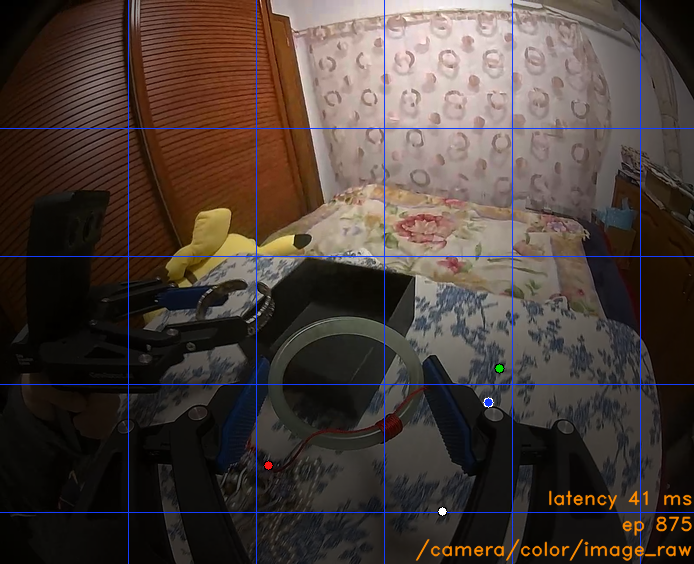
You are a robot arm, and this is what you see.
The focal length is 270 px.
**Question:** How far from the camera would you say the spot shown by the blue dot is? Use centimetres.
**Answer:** 18.5 centimetres

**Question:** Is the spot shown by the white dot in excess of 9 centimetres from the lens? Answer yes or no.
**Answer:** yes

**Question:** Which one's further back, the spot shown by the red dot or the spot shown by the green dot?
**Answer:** the spot shown by the green dot

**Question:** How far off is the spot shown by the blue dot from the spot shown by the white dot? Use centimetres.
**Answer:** 9.8 centimetres

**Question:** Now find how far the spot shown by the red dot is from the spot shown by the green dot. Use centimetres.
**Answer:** 21.4 centimetres

